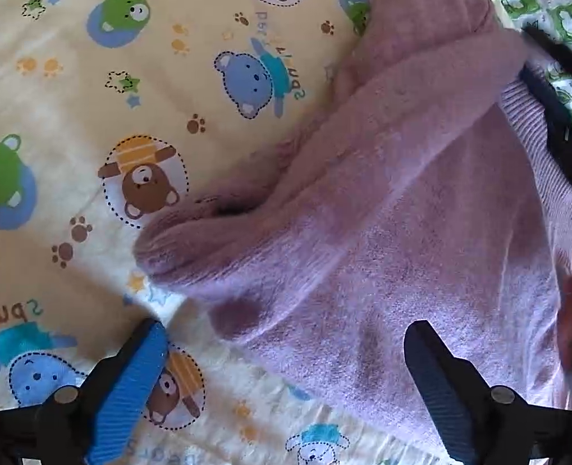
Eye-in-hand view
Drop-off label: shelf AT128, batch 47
> Quick one: depth of the spot at pixel (454, 378)?
3.0 inches
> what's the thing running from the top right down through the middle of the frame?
It's a piece of soft, dusty-pink or mauve fabric, partly folded over.
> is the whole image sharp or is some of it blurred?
Some of it is blurred, mainly the dark object and nearby cloth at the upper right, while most of the rest is fairly clear.
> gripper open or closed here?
Open
> how much deeper in the frame is the spot at pixel (379, 383) than the spot at pixel (12, 60)
2.3 inches
> Compared to the spot at pixel (93, 418), how much farther from the lens is the pale-yellow bear-print sheet seen at (41, 77)?
0.9 inches
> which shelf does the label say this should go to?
The label says it goes to shelf AT128.
